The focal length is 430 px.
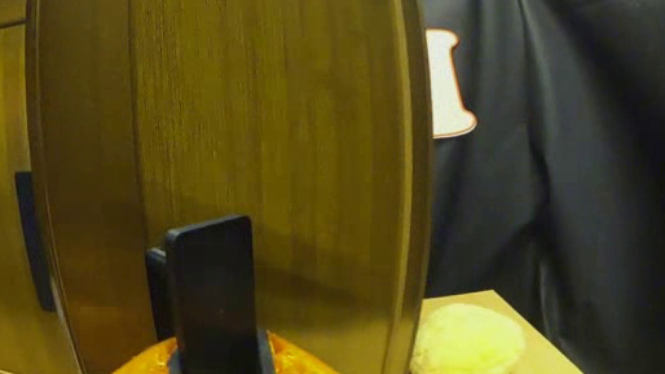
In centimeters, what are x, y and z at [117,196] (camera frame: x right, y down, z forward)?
(-8.5, 0.5, 15.0)

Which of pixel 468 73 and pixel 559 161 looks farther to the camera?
pixel 468 73

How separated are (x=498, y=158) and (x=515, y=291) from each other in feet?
1.41

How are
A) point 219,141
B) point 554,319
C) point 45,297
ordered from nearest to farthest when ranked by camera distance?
point 219,141
point 45,297
point 554,319

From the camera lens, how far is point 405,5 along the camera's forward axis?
304 mm

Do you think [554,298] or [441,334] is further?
[554,298]

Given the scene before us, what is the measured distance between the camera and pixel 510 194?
1.11 m

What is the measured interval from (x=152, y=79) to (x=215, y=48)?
0.04 meters

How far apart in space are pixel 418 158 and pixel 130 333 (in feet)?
0.81

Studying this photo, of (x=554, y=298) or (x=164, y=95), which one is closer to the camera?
(x=164, y=95)

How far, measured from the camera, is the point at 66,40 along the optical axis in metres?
0.12

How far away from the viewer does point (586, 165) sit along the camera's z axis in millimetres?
864

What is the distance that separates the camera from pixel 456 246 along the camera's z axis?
45.33 inches

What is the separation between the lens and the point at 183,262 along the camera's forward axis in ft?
0.41

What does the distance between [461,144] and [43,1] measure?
1.11 m

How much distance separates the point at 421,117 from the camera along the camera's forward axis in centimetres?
32.2

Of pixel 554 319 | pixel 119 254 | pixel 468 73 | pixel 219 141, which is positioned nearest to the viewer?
pixel 119 254

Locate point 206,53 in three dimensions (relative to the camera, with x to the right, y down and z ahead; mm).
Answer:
(-57, -71, 178)

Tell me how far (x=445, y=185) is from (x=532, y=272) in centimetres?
38.2

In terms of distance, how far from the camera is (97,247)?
14.5 cm

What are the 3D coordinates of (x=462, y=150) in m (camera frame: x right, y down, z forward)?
(0.366, -0.106, 1.117)

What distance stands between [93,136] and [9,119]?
24.7 centimetres

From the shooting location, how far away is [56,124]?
0.13 m
